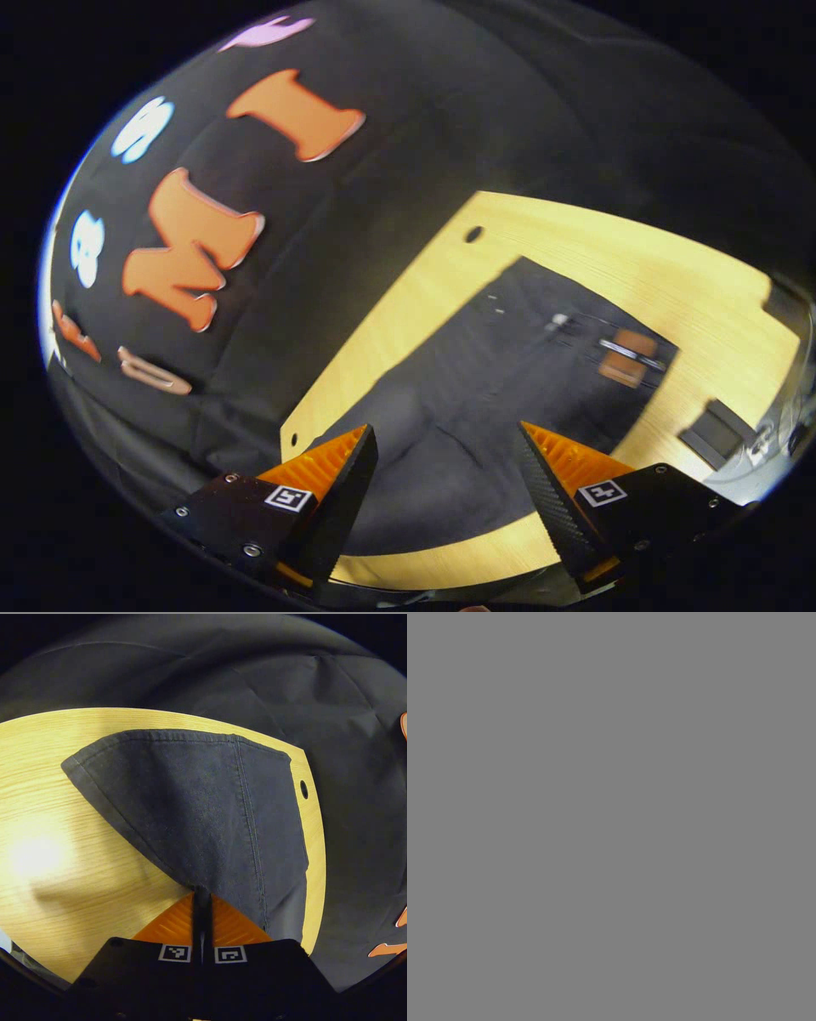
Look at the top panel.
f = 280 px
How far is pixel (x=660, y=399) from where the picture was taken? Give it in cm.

16.1 centimeters

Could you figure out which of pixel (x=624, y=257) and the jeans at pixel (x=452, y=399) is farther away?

The jeans at pixel (x=452, y=399)

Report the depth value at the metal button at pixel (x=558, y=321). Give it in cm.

30.4 centimeters

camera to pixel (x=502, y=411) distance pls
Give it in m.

0.298 meters

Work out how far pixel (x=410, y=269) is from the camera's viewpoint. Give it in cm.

76.3 centimeters

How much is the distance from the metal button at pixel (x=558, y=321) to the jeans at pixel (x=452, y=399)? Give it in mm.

197 millimeters

